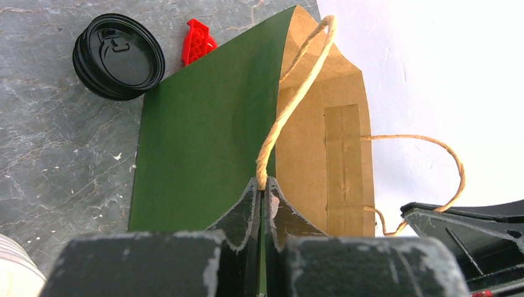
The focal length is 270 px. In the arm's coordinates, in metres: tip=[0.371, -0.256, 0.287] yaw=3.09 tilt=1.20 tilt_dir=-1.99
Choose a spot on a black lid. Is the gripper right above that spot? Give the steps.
Black lid: pixel (118, 62)
Spot straight below the gripper: (120, 191)
Error right in the picture: about -0.029 m
Error up in the picture: about 0.149 m
Picture right, in the arm's axes = (cos(yaw), sin(yaw)) = (cos(3.09), sin(3.09)) = (-0.999, 0.052)
Picture up, in the arm's axes = (-sin(yaw), cos(yaw)) = (-0.052, -0.999)
Move = error right * picture right + error up * picture up = -0.029 * (-0.999, 0.052) + 0.149 * (-0.052, -0.999) = (0.021, -0.150) m
Goal = tip + move = (0.371, -0.256) + (0.021, -0.150) = (0.392, -0.406) m
Distance to move = sqrt(0.021^2 + (-0.150)^2) = 0.151 m
Lined up (within 0.02 m)? 0.151 >= 0.02, so no
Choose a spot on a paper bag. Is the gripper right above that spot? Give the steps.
Paper bag: pixel (212, 107)
Spot straight below the gripper: (120, 191)
Error right in the picture: about 0.019 m
Error up in the picture: about 0.070 m
Picture right, in the arm's axes = (cos(yaw), sin(yaw)) = (cos(3.09), sin(3.09)) = (-0.999, 0.052)
Picture up, in the arm's axes = (-sin(yaw), cos(yaw)) = (-0.052, -0.999)
Move = error right * picture right + error up * picture up = 0.019 * (-0.999, 0.052) + 0.070 * (-0.052, -0.999) = (-0.023, -0.069) m
Goal = tip + move = (0.371, -0.256) + (-0.023, -0.069) = (0.348, -0.325) m
Distance to move = sqrt((-0.023)^2 + (-0.069)^2) = 0.073 m
Lined up (within 0.02 m)? 0.073 >= 0.02, so no
